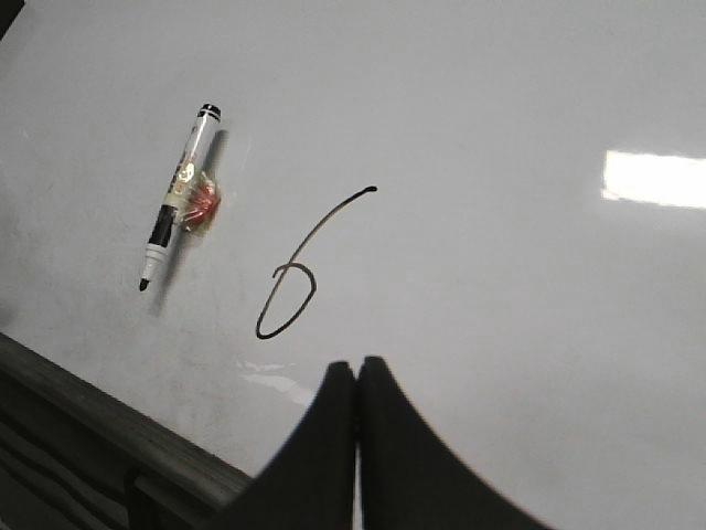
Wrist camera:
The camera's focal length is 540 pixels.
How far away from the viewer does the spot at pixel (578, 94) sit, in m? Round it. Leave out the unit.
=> 0.29
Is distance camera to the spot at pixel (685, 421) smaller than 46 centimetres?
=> Yep
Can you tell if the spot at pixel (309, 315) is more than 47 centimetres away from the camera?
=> Nope
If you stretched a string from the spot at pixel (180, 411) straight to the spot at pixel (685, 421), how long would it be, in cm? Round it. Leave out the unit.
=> 27
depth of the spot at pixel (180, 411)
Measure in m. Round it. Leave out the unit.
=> 0.33
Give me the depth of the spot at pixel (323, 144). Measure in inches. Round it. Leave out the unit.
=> 14
